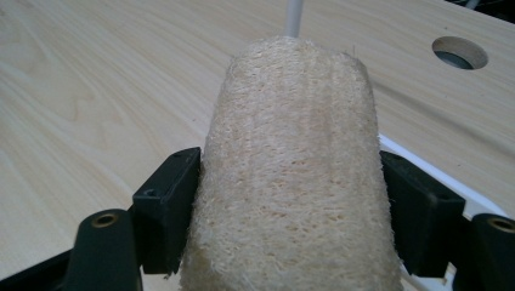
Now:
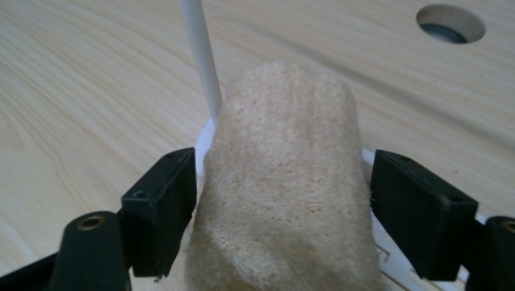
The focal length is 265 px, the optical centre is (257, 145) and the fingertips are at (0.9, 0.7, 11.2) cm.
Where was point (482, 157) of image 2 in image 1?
[480, 156]
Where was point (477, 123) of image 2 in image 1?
[478, 130]
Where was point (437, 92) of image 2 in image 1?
[447, 105]
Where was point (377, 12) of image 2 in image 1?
[399, 39]
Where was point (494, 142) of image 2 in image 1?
[490, 146]
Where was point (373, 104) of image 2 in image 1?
[395, 110]
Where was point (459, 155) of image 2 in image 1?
[462, 153]
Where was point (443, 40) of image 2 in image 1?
[453, 65]
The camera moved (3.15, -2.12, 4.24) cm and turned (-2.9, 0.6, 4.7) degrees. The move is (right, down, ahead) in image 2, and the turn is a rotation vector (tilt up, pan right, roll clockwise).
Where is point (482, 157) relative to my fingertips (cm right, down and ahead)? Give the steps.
Same point in image 1: (480, 156)
Lens distortion: small
Corrected for the turn = (480, 156) rotated by (2.9, -0.6, -4.7) degrees = (475, 125)
Shift in y = 125 - 157 = -32 px
Pixels from centre = 125 - 145 = -20 px
Depth = (focal length * move down - pixels from centre * move ahead) / shift = (265 * (-2.12) - (-20) * 4.24) / (-32) = (-561.8 - (-84.8)) / (-32) = -477 / (-32) = 14.9 cm
Right of the camera: about 12.8 cm
Down from the camera: about 0.7 cm
From the fingertips = (right, down, depth) - fingertips = (12.8, 0.7, 14.9) - (0.9, 0.7, 11.2) = (11.9, 0.0, 3.7) cm
Would the fingertips close on that exact spot? no
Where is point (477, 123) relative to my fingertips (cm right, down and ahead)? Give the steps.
Same point in image 1: (478, 130)
Lens distortion: small
Corrected for the turn = (478, 130) rotated by (2.9, -0.6, -4.7) degrees = (472, 99)
Shift in y = 99 - 123 = -24 px
Pixels from centre = 99 - 145 = -46 px
Depth = (focal length * move down - pixels from centre * move ahead) / shift = (265 * (-2.12) - (-46) * 4.24) / (-24) = (-561.8 - (-195.04)) / (-24) = -366.76 / (-24) = 15.3 cm
Right of the camera: about 12.9 cm
Down from the camera: about -1.3 cm
From the fingertips = (right, down, depth) - fingertips = (12.9, -1.3, 15.3) - (0.9, 0.7, 11.2) = (12.0, -2.0, 4.1) cm
Would the fingertips close on that exact spot? no
